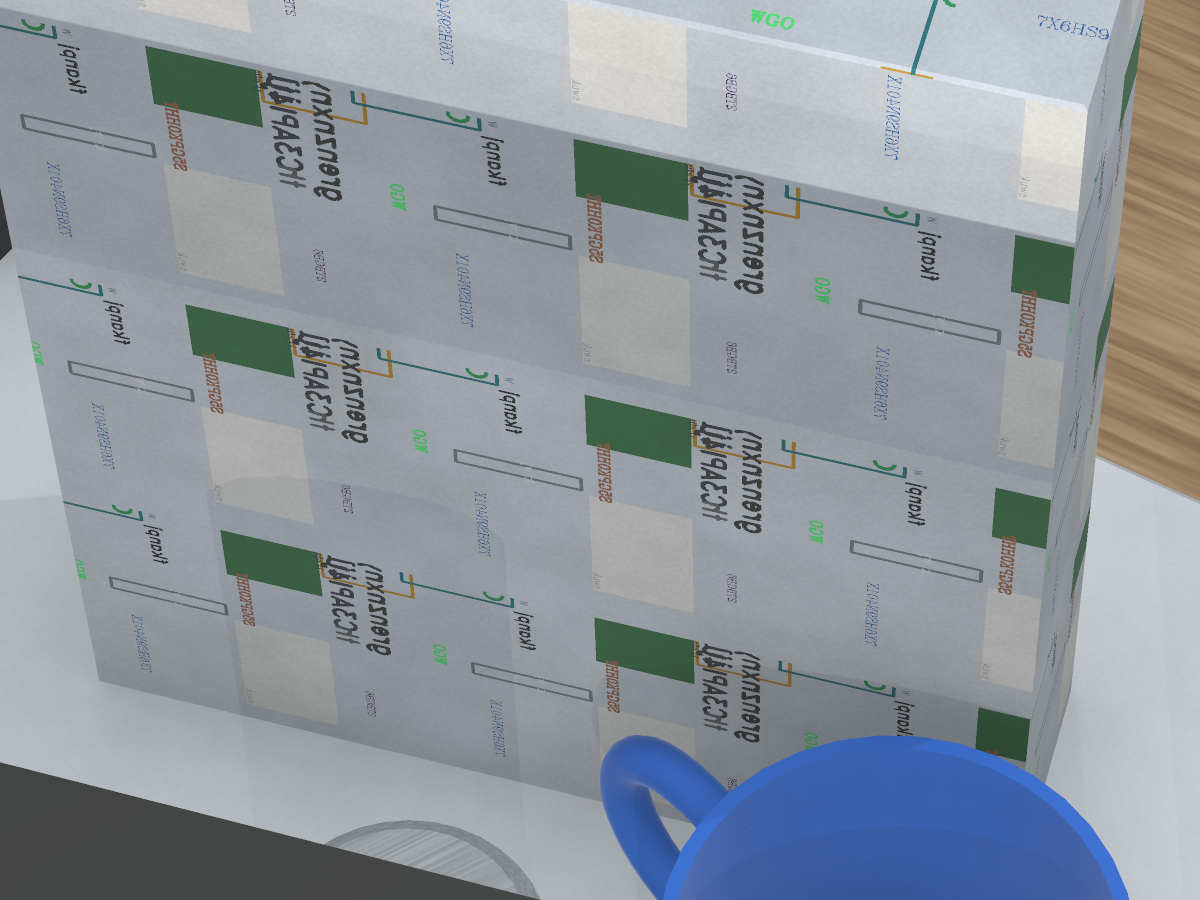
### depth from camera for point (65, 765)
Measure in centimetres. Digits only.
109.1

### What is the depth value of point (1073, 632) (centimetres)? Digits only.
106.5

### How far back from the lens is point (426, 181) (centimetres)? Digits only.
91.2

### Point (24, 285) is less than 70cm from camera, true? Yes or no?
No

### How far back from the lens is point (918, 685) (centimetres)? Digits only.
100.6

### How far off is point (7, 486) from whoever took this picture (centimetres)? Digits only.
113.1

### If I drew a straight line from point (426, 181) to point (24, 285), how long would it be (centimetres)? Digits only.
10.5

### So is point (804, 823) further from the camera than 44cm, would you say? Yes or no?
Yes

